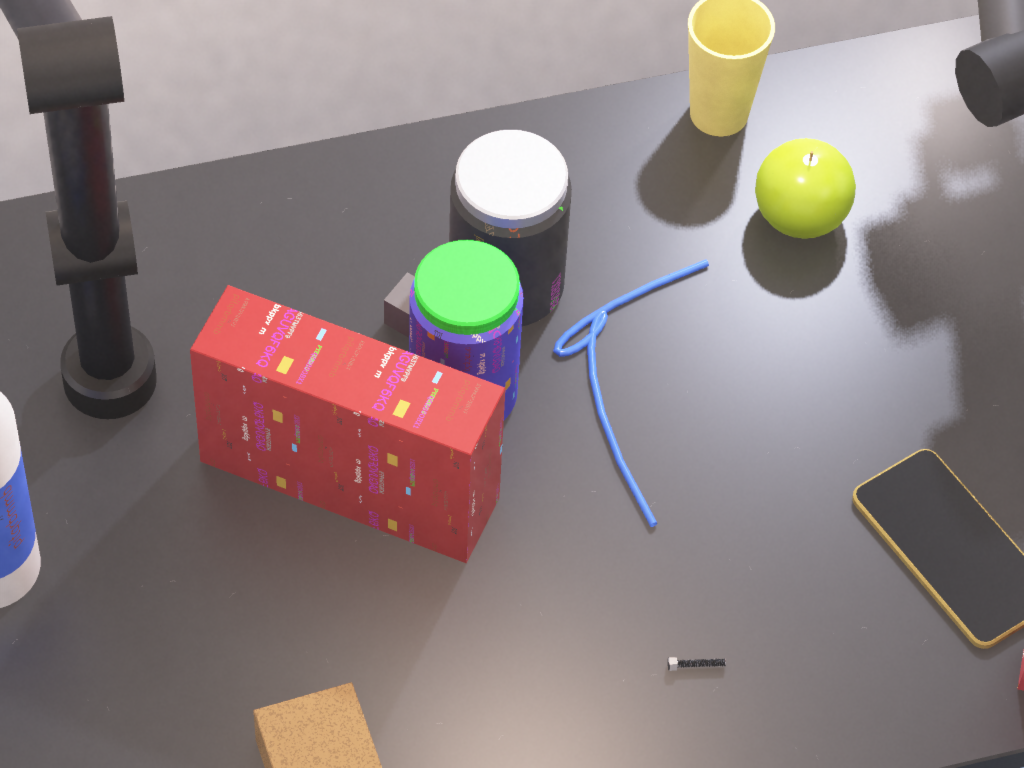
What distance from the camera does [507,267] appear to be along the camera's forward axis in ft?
7.47

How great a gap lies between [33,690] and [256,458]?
23.3cm

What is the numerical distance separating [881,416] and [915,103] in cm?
30.5

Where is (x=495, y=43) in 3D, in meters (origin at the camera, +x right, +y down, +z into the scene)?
(-0.015, -0.319, 2.973)

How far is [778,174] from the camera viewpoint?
7.989ft

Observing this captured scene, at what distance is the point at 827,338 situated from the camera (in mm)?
2430

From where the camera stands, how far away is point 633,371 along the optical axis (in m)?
2.41

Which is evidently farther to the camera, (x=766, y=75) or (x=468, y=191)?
(x=766, y=75)

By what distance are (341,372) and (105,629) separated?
0.26m

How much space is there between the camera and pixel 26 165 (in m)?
2.94

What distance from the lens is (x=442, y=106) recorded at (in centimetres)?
303.1

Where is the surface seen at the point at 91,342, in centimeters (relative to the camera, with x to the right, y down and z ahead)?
(-30.6, -3.0, 230.7)

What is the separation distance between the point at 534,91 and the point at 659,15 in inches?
5.66

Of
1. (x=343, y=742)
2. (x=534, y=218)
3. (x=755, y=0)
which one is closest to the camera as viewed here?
(x=343, y=742)

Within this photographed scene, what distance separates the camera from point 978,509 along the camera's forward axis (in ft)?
7.68

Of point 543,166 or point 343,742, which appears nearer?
point 343,742

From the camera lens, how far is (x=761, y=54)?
2.45 m
